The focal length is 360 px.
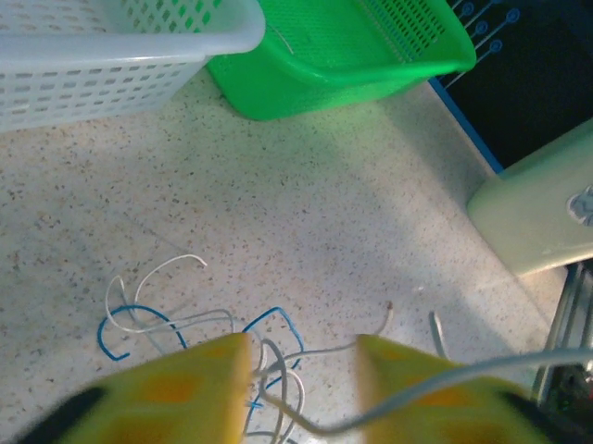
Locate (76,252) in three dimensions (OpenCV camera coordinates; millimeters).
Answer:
(-129, 19, 211)

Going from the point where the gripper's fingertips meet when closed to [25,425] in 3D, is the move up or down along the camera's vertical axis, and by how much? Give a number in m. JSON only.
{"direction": "down", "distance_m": 0.062}

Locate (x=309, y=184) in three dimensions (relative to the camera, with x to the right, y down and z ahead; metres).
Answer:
(0.012, -0.034, 0.336)

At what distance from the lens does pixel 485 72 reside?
578 millimetres

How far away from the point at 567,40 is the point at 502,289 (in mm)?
366

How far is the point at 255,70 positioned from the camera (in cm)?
26.3

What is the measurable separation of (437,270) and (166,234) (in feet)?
0.919

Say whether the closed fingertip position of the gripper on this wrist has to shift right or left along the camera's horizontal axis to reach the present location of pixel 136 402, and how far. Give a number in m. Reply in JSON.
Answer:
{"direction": "left", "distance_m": 0.028}

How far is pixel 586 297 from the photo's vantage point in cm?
55.2

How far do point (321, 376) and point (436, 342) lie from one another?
138 millimetres

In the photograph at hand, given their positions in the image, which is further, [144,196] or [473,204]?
[473,204]

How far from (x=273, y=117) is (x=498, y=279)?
1.101 ft

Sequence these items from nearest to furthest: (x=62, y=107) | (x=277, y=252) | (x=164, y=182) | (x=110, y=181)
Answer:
(x=62, y=107), (x=110, y=181), (x=164, y=182), (x=277, y=252)

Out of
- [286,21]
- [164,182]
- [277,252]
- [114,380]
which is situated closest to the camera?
[114,380]

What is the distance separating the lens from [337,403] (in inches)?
10.13

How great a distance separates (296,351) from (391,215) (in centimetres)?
18.9

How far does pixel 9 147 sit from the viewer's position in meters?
0.216

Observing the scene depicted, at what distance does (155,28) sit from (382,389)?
29.7cm

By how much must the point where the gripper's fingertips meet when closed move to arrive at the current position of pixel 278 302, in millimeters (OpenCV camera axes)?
(-15, 26, 174)

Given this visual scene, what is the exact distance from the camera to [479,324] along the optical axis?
38.3 centimetres

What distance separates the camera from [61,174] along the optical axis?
8.85 inches

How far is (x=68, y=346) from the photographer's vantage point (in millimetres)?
190

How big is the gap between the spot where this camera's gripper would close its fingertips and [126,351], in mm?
152

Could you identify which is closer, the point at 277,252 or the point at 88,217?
the point at 88,217

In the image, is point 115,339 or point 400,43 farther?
point 400,43

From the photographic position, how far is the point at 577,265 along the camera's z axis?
584 mm

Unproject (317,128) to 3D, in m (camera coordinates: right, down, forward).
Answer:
(0.022, -0.098, 0.379)
